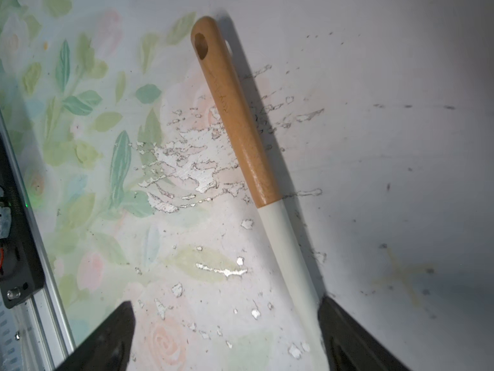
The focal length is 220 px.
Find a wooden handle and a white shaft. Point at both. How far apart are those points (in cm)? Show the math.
Wooden handle: pixel (208, 41), depth ≈ 13.9 cm
White shaft: pixel (274, 215), depth ≈ 13.1 cm
Gap across the image ≈ 11.1 cm
Depth gap = 13.9 − 13.1 = 0.8 cm
Straight-line distance = √(gap across the image² + depth gap²) = √(11.1² + 0.8²) = 11.1 cm
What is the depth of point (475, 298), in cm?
10.9
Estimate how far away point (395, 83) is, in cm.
12.2
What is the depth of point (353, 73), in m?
0.129
